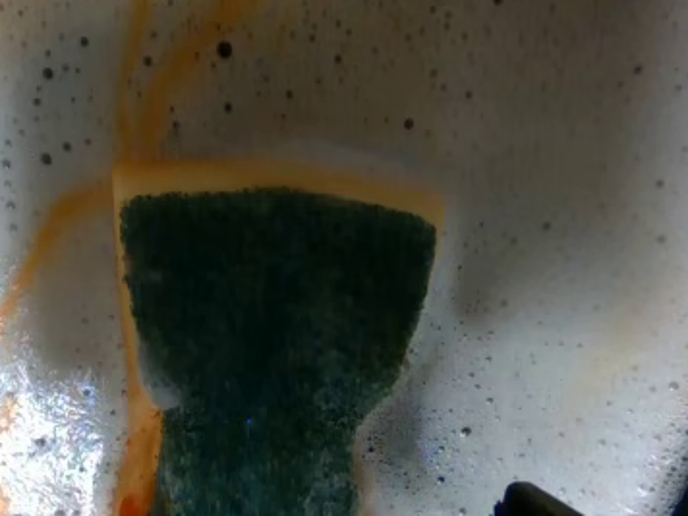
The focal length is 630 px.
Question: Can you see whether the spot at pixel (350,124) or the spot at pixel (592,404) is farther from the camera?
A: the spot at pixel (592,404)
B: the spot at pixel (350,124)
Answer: A

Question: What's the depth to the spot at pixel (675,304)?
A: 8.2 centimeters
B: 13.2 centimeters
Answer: B

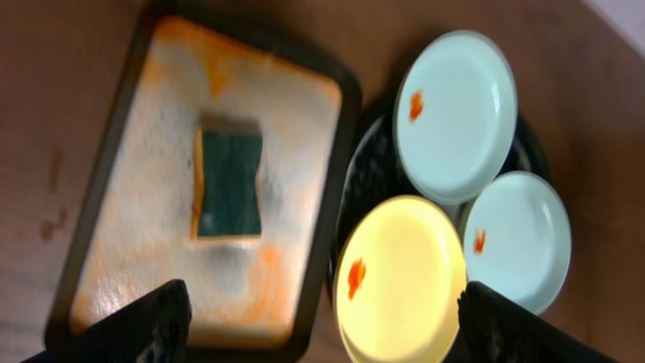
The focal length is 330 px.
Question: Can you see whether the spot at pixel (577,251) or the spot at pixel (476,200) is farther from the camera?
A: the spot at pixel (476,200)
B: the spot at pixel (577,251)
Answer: B

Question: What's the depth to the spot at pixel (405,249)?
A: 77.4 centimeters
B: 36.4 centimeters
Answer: B

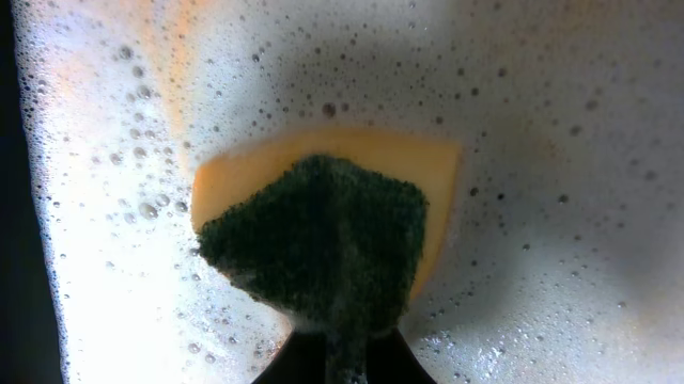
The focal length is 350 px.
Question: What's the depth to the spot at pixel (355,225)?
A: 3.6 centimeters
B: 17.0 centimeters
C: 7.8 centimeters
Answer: C

